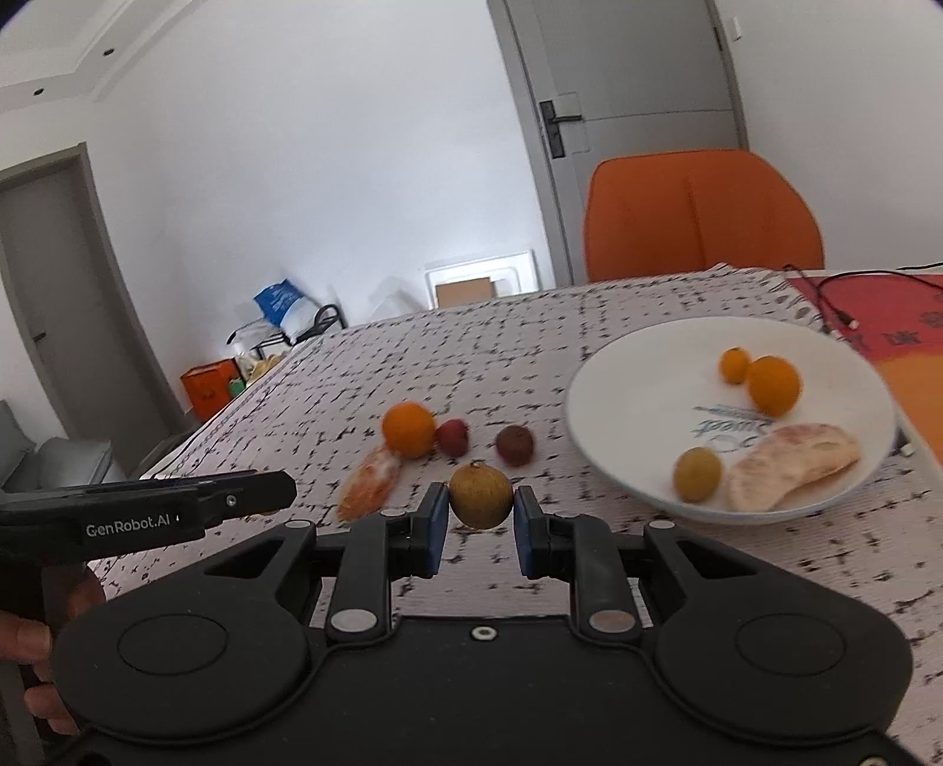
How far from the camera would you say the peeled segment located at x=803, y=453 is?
0.182 meters
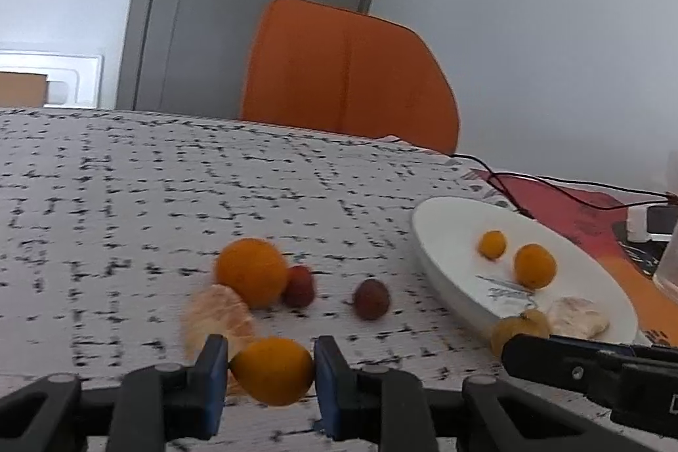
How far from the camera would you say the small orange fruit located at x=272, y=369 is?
0.132 meters
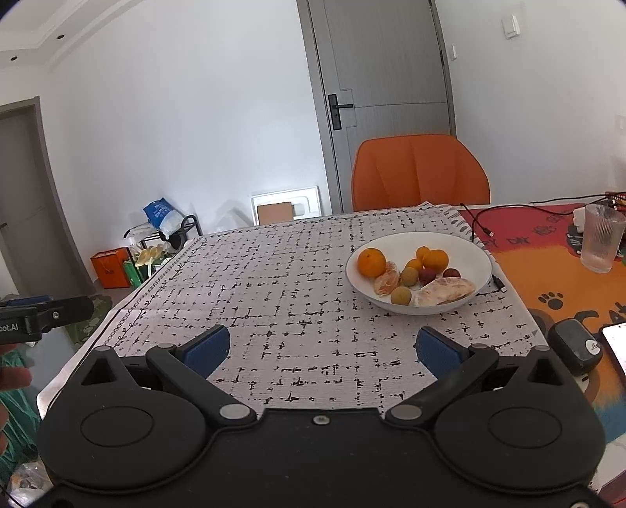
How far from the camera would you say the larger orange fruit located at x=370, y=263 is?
0.404 meters
